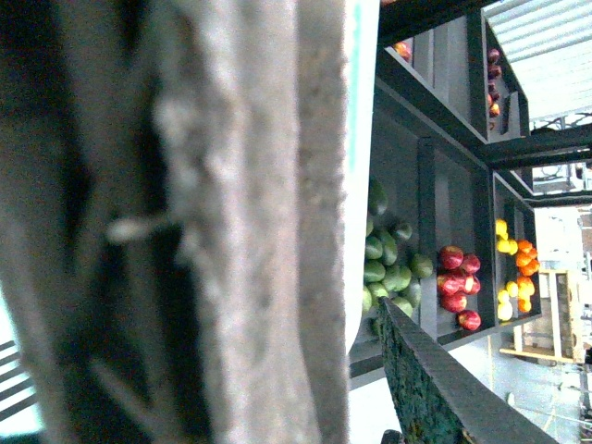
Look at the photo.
In this image, the depth of the point at column 487, row 405 is roughly 62 mm.
The camera's distance to the point at column 470, row 379 comes out to 68 mm.
The point at column 412, row 393 appears at a camera distance of 76 mm.
